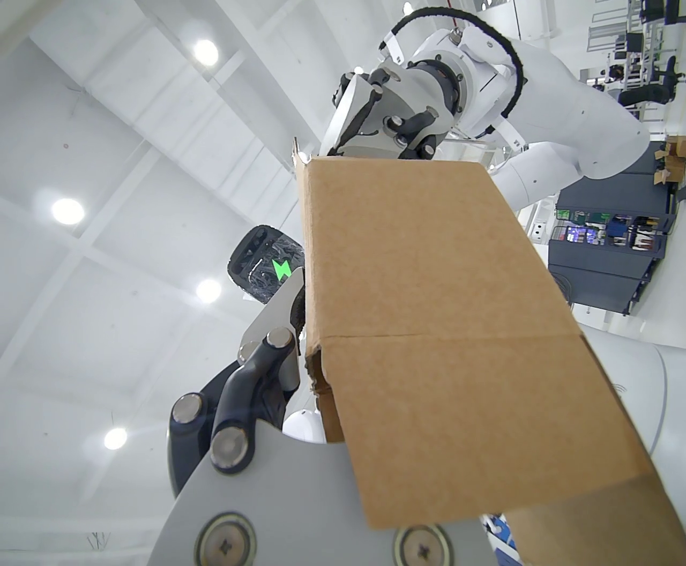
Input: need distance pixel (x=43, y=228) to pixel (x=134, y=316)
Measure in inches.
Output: Approx. 48.6in.
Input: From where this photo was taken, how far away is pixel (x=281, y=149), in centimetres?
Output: Approx. 385.0cm.
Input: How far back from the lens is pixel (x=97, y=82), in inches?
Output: Approx. 92.6in.
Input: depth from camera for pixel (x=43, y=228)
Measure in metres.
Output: Approx. 2.380m.
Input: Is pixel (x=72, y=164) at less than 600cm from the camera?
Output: Yes.
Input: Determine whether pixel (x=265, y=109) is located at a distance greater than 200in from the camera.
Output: No.
